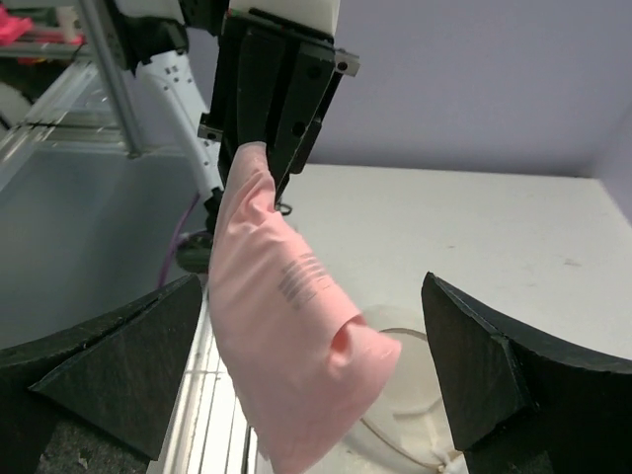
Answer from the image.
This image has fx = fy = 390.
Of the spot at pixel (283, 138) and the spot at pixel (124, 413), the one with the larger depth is the spot at pixel (283, 138).
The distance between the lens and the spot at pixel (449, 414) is 117 millimetres.
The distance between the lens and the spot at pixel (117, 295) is 581 millimetres.
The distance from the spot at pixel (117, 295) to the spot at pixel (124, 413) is 557 millimetres.
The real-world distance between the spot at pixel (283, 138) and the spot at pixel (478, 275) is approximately 524 millimetres.
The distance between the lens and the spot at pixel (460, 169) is 895 millimetres.
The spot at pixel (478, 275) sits 649 millimetres from the camera.
